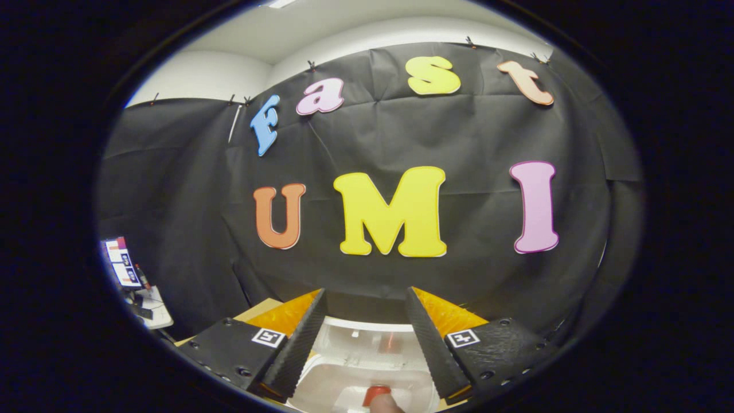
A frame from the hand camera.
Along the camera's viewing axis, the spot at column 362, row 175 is 0.577 metres out.
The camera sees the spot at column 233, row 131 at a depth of 0.828 metres.
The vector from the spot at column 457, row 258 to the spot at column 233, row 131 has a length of 1.420 metres.
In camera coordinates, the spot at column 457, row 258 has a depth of 0.488 metres.
